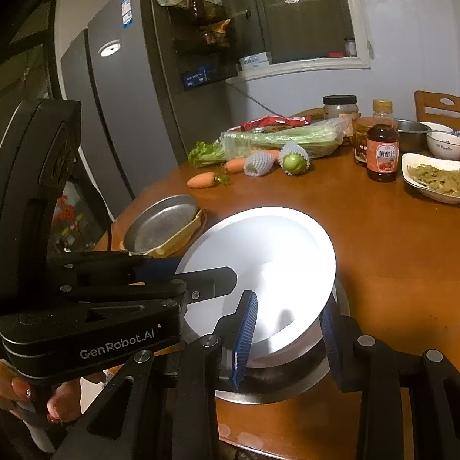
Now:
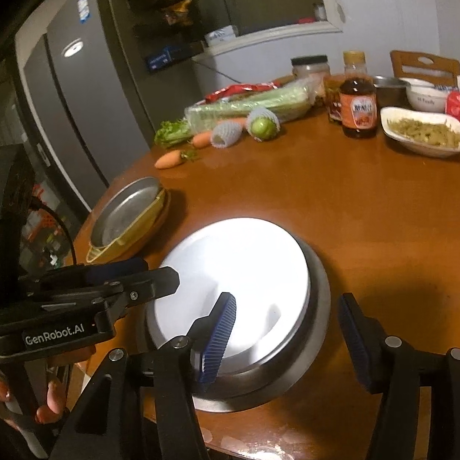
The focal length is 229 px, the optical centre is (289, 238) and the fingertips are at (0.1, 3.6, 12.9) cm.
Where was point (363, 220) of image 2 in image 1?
[378, 258]
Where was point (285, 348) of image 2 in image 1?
[305, 355]
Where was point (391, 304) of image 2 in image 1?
[395, 331]
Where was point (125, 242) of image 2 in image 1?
[163, 253]
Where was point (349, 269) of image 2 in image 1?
[361, 300]
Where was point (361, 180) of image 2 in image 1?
[379, 222]
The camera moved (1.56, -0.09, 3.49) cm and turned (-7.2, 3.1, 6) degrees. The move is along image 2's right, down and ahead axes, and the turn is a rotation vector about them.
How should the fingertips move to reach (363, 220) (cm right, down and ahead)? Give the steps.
Same point in image 1: (378, 258)
Lens distortion: small
Without the rotation = (378, 258) rotated by (7.2, -3.1, -6) degrees = (364, 221)
Shift in x = 364 − 363 = 1 px, too small to triangulate
Depth ≈ 22.7 cm
Right of the camera ≈ 7.6 cm
Down from the camera ≈ -1.8 cm
Offset = (right, down, depth) − fingertips = (7.6, -1.8, 22.7) − (0.1, 3.6, 12.9) = (7.5, -5.4, 9.8) cm
Is that point where the fingertips would close? no
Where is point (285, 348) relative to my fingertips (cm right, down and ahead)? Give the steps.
Same point in image 1: (305, 355)
Lens distortion: too large to triangulate
Depth ≈ 11.0 cm
Right of the camera ≈ -0.2 cm
Down from the camera ≈ 5.7 cm
Offset = (right, down, depth) − fingertips = (-0.2, 5.7, 11.0) − (0.1, 3.6, 12.9) = (-0.3, 2.1, -1.9) cm
Is that point where the fingertips would close? maybe
